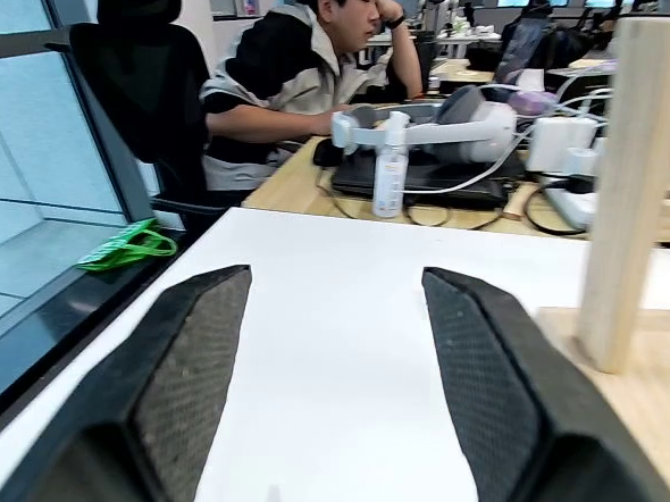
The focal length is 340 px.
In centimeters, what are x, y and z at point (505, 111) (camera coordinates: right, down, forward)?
(27.0, -21.8, 55.1)

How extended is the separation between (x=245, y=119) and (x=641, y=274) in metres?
0.818

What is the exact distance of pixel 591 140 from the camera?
1.692 feet

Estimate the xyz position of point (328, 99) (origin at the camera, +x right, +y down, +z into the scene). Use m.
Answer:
(-0.016, -0.411, 0.954)

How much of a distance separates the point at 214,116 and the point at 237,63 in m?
0.131

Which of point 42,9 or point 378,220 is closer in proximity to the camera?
point 378,220

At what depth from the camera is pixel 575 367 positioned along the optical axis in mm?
55

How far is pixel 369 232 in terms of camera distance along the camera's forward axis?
1.502ft

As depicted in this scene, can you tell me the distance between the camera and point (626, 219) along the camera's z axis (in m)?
0.191

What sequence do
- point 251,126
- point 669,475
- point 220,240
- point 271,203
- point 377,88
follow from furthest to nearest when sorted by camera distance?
point 377,88 → point 251,126 → point 271,203 → point 220,240 → point 669,475

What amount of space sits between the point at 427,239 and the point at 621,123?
264 mm

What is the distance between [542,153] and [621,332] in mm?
409

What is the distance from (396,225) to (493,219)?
0.471 feet

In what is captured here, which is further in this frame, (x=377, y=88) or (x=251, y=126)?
(x=377, y=88)

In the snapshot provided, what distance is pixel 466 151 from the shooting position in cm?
55.2

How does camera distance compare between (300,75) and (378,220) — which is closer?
(378,220)

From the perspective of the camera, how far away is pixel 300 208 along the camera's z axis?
1.761ft

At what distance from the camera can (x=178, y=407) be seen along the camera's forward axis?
0.060m

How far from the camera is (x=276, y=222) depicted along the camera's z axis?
486 millimetres

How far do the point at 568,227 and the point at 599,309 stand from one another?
0.946 ft

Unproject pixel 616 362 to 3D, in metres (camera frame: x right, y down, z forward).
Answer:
(0.192, 0.077, 0.231)

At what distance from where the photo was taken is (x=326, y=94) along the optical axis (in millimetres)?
946

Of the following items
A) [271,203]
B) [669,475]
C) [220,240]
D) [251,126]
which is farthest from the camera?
[251,126]
